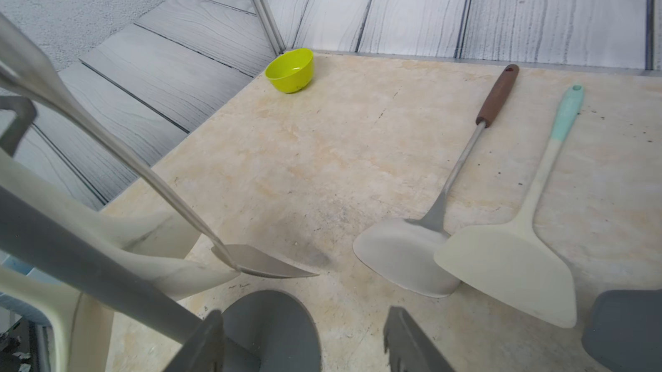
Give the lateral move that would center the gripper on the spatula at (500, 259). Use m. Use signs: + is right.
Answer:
0.164
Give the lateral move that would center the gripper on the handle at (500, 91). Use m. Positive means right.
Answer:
0.255
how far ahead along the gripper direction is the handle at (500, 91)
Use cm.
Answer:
31.1
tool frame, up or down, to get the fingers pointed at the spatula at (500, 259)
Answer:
down
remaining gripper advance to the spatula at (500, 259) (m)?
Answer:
0.117
